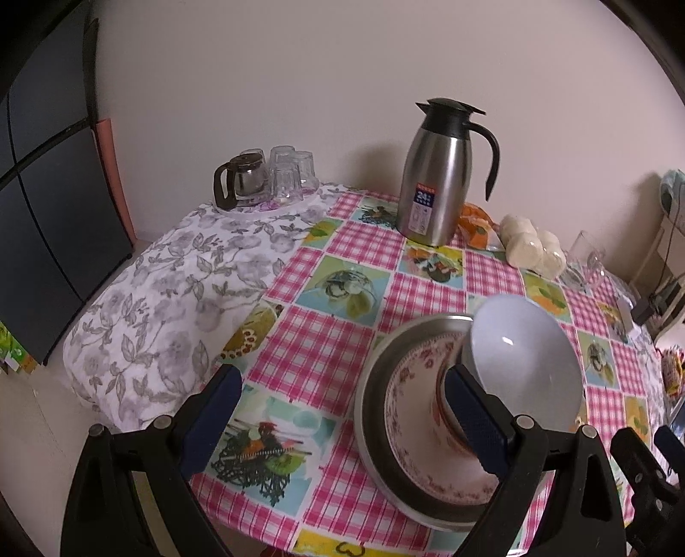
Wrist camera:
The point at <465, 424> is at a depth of 8.6 cm.
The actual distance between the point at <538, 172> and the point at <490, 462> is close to 68.0 cm.
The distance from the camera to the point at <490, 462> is 6.3 cm.
